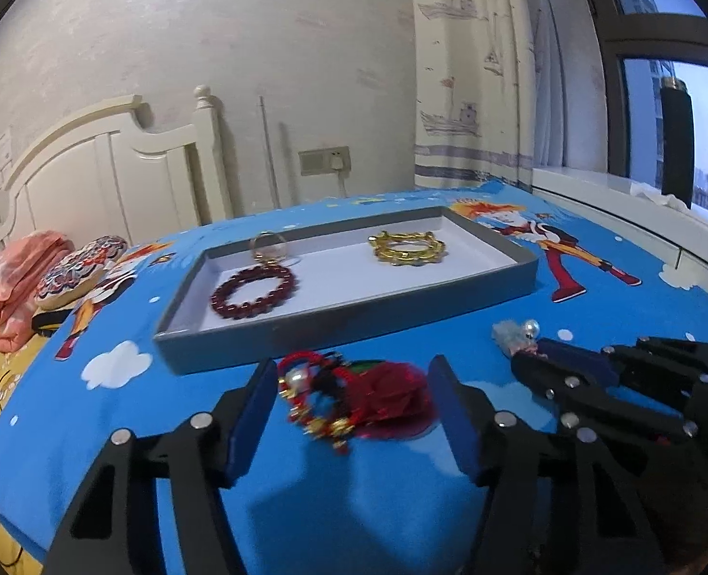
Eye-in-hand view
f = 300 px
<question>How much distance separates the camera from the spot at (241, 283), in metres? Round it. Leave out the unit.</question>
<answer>0.28</answer>
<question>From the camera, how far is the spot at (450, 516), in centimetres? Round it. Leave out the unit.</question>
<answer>9</answer>
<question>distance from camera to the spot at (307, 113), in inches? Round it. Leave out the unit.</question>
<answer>34</answer>
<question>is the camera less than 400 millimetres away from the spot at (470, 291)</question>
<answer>Yep.</answer>
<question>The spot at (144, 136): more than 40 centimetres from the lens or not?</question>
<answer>Yep.</answer>
